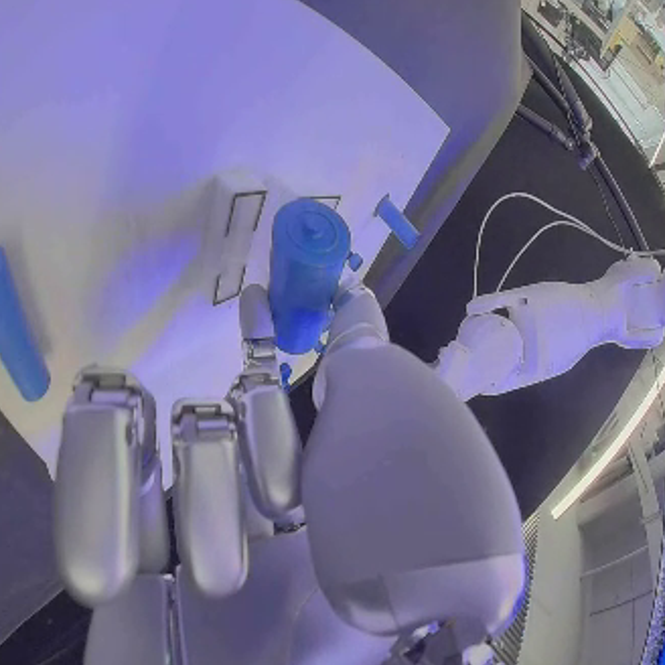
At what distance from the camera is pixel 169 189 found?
8.8 cm

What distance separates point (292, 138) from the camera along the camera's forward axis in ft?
0.396

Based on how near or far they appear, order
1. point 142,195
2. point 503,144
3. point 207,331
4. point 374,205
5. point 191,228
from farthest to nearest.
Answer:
point 503,144 > point 374,205 > point 207,331 > point 191,228 > point 142,195

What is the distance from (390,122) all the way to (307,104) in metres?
0.086

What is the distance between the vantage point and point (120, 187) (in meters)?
0.071

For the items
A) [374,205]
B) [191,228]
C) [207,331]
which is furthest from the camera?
[374,205]

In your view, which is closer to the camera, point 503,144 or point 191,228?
point 191,228

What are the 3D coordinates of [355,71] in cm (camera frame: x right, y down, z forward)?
(1.3, -10.8, 11.9)

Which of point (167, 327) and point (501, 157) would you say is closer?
point (167, 327)

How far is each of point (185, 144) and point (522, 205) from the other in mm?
745

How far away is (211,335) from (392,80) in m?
0.176

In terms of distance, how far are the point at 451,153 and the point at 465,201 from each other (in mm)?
370

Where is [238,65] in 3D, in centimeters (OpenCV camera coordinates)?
(-3.2, -7.7, 7.8)

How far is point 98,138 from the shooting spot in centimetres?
5.6

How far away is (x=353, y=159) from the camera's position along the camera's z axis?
0.170m

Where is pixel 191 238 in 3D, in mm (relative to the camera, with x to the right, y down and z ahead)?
(-63, -35, 112)

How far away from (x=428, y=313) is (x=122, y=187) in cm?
77.1

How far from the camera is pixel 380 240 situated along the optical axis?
1.044 feet

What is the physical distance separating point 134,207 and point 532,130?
2.639 feet

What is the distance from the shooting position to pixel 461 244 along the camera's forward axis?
67.4cm

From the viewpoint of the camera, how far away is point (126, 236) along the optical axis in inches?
3.28

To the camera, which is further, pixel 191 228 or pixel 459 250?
pixel 459 250

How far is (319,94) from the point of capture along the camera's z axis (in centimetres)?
11.4
